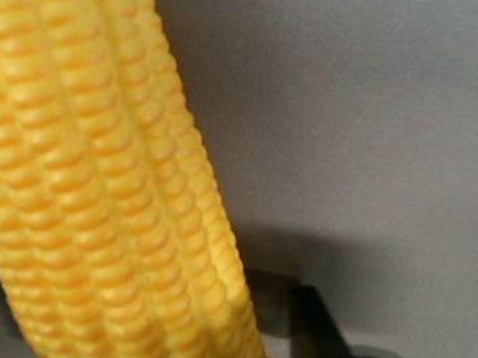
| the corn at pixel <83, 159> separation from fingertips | 8.5 cm |
